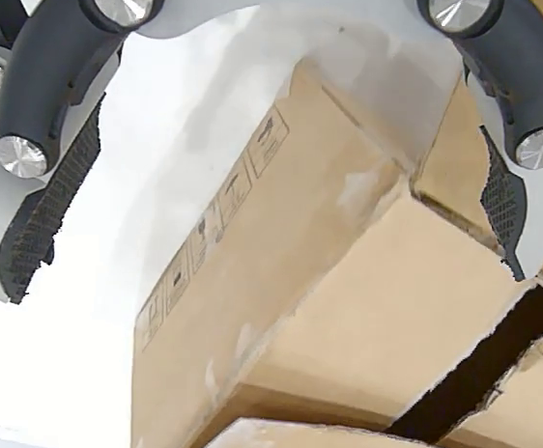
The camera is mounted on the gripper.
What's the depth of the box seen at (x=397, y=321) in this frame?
0.219 m
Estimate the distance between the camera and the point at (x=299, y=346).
0.213 m
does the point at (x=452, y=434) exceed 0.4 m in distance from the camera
no
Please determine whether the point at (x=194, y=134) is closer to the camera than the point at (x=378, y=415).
no
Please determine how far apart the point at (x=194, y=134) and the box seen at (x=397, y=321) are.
0.177 m
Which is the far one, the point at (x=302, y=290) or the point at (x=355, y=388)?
the point at (x=355, y=388)
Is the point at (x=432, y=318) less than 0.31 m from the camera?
yes
